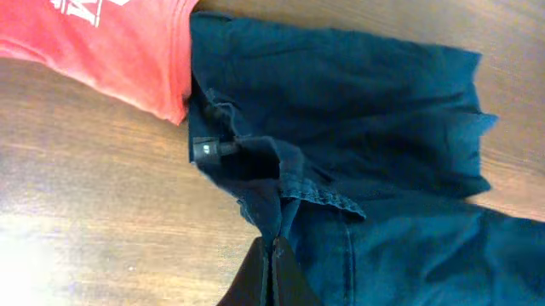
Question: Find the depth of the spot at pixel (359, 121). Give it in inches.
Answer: Approx. 15.5 inches

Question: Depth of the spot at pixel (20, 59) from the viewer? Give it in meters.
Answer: Approx. 0.267 meters

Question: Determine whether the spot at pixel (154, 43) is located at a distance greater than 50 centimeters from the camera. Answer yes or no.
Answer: No

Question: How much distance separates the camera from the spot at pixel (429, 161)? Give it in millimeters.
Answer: Approx. 431 millimeters

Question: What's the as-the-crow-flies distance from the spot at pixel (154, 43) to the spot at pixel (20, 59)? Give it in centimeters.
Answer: Approx. 12.4 centimeters

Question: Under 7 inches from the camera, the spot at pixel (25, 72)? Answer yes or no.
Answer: No

